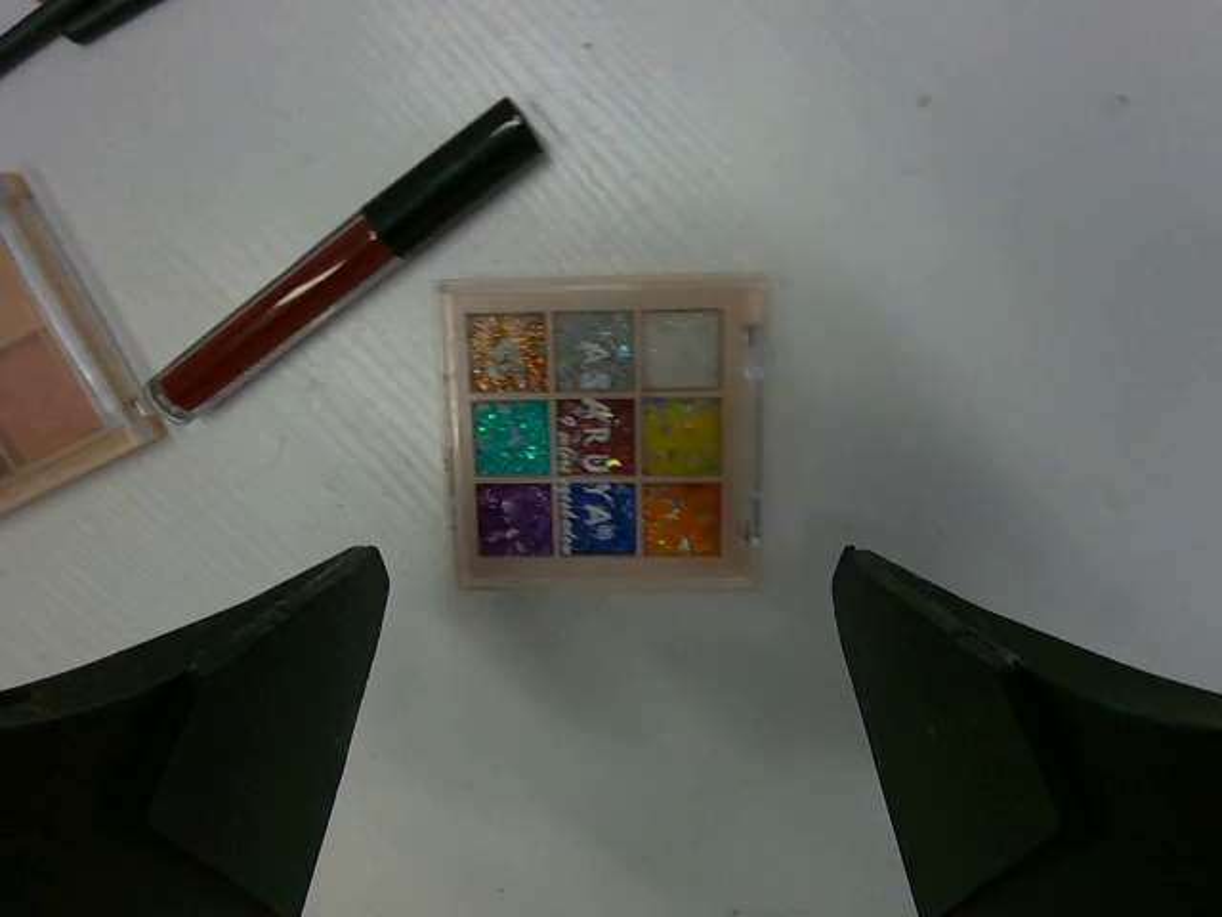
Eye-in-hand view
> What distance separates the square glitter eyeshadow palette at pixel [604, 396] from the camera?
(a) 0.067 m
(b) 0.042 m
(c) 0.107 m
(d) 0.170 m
(d)
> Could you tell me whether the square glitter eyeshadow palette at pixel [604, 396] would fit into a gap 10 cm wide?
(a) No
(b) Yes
(b)
